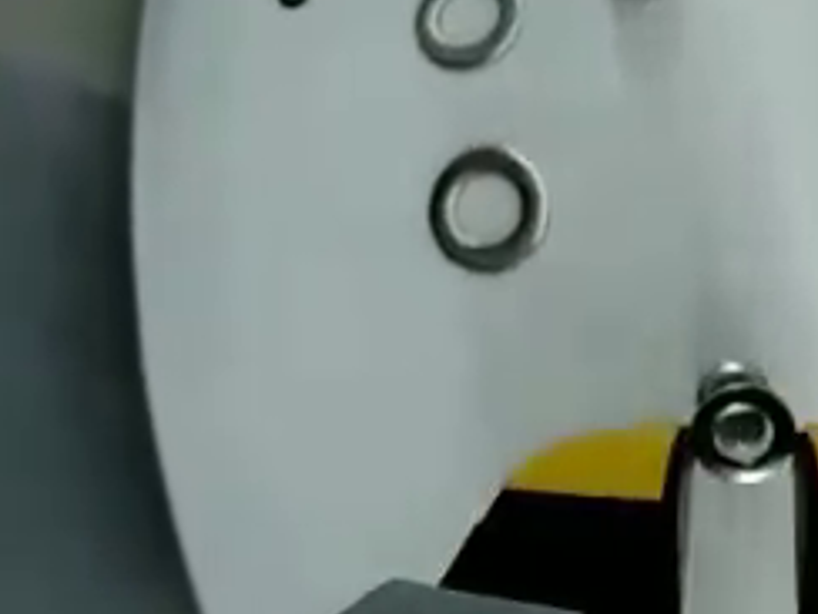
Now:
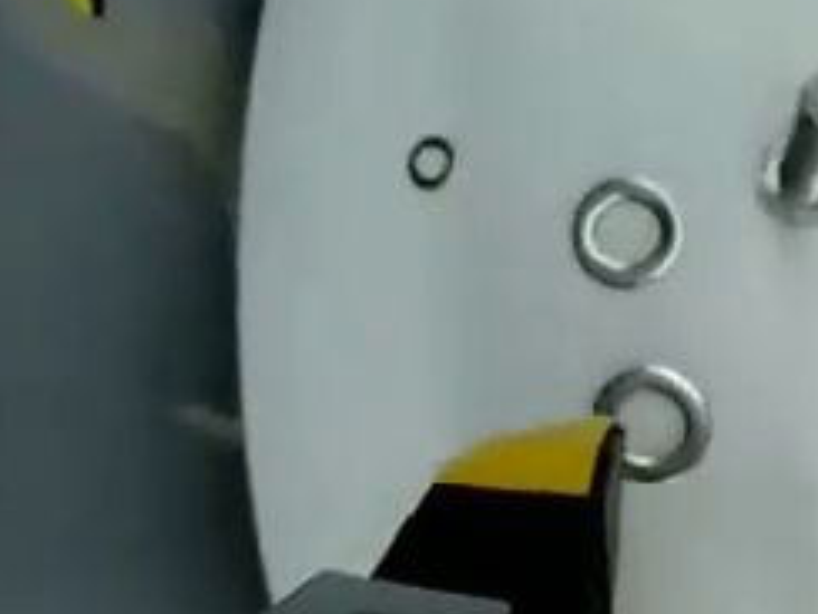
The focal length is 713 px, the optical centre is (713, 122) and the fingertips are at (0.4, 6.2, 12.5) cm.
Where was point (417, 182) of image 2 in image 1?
[284, 2]
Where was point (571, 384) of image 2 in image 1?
[410, 179]
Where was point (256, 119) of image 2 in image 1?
out of view
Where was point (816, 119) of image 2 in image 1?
out of view
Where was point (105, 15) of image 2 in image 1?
out of view
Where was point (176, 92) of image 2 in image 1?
out of view
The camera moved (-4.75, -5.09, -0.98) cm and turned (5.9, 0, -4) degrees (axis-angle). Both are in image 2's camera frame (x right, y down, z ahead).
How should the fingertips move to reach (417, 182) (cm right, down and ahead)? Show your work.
Match in image 1: (284, 2)
Lens distortion: too large to triangulate
Estimated depth ~ 23.1 cm
Right of the camera ~ -10.2 cm
Down from the camera ~ 2.1 cm
From the fingertips = (right, down, depth) - fingertips = (-10.2, 2.1, 23.1) - (0.4, 6.2, 12.5) = (-10.6, -4.1, 10.6) cm
If I closed now, would that point be between the fingertips? no
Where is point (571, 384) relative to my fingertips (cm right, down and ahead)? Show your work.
Match in image 1: (410, 179)
Lens distortion: significant, but it mostly cancels in the depth
With the camera's turn undone = (410, 179) rotated by (-5.9, 0, 4) degrees = (400, 232)
Parallax in x = 400 - 571 = -171 px
Pixels from centre = 400 - 713 = -313 px
Depth = (focal length * move right - pixels from centre * move ahead) / parallax = (713 * (-4.75) - (-313) * (-0.98)) / (-171) = (-3386.75 - 306.74) / (-171) = -3693.49 / (-171) = 21.6 cm
Right of the camera ~ -4.6 cm
Down from the camera ~ 8.4 cm
From the fingertips = (right, down, depth) - fingertips = (-4.6, 8.4, 21.6) - (0.4, 6.2, 12.5) = (-5.0, 2.2, 9.1) cm
If I closed now, would that point be between the fingertips? no
